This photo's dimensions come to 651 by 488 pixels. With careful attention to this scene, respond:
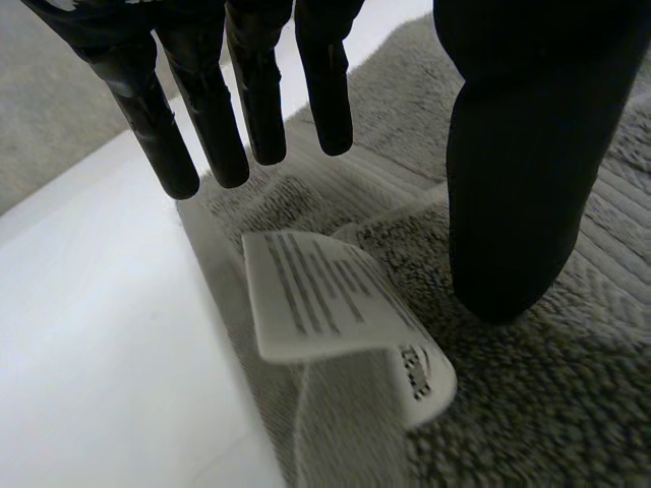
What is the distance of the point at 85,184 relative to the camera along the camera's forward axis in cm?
47.7

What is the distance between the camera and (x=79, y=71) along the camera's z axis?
1.671 feet

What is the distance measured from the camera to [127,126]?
560 mm

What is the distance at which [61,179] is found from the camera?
51.1 centimetres

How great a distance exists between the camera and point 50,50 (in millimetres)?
486

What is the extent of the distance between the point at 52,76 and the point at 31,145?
0.10 m

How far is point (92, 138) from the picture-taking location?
54.8 centimetres

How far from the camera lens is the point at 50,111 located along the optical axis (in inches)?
20.19

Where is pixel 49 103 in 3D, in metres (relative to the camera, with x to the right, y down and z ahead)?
(-0.356, -0.186, 0.509)

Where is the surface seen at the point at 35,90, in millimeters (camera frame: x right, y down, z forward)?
(-366, -197, 497)

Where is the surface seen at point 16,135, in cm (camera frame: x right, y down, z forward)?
(-39.7, -14.4, 50.8)

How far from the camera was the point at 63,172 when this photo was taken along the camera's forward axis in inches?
21.61

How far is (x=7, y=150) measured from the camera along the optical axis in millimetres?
511
